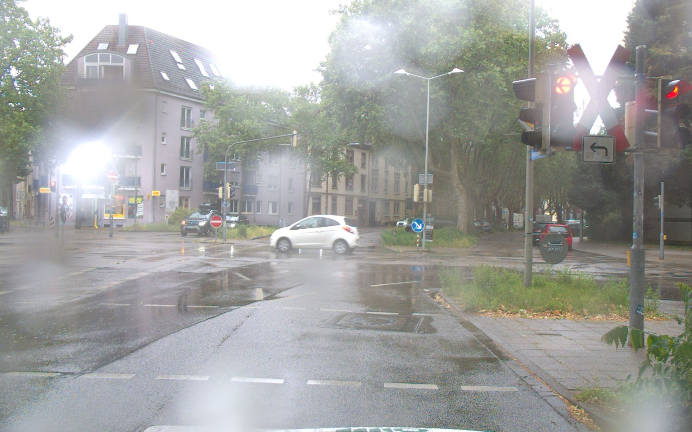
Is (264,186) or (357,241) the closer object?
(357,241)

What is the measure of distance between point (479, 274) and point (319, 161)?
52924 millimetres

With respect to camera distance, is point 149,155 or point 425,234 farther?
point 149,155

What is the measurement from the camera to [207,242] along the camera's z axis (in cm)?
2932

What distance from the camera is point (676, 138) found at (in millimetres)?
6875

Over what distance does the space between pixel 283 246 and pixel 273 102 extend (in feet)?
111

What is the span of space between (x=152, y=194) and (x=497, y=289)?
47.1m

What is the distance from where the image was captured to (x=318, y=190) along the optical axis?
75.5m

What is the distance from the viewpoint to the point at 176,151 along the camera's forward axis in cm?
5497

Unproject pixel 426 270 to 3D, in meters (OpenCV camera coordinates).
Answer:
(3.56, 2.64, 27.56)

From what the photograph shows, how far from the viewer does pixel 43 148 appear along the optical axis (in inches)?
1504

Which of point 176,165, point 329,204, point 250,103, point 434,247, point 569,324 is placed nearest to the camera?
point 569,324

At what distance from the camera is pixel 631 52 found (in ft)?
23.1

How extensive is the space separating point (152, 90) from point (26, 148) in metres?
20.8

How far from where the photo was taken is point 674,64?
22.0 ft

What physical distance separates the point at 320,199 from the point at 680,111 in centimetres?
6951

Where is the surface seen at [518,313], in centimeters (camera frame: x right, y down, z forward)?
(263, 151, 916)

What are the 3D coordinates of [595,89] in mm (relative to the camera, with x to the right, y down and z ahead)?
(2942, -1411, 7017)

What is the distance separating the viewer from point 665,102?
22.9 feet

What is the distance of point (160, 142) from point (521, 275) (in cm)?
4714

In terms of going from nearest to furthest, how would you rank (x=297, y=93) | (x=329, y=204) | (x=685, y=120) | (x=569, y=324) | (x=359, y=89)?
1. (x=685, y=120)
2. (x=569, y=324)
3. (x=359, y=89)
4. (x=297, y=93)
5. (x=329, y=204)

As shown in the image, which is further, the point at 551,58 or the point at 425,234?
the point at 425,234

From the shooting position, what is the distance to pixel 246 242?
3232 cm
